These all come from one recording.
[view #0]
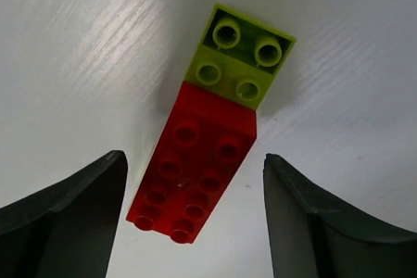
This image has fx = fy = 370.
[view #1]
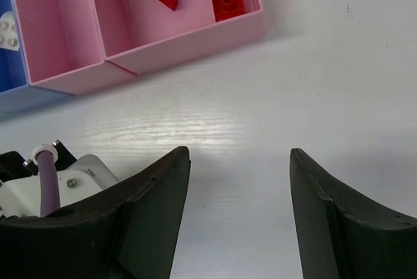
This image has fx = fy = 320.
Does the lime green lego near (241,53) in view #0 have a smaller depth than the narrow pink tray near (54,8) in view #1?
Yes
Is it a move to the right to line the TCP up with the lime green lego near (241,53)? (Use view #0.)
Yes
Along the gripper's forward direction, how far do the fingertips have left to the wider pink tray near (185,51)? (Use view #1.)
17.4 centimetres
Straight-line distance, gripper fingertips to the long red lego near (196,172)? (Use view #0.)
1.2 centimetres
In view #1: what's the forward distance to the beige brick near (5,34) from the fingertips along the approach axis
20.8 centimetres
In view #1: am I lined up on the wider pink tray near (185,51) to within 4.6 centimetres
No
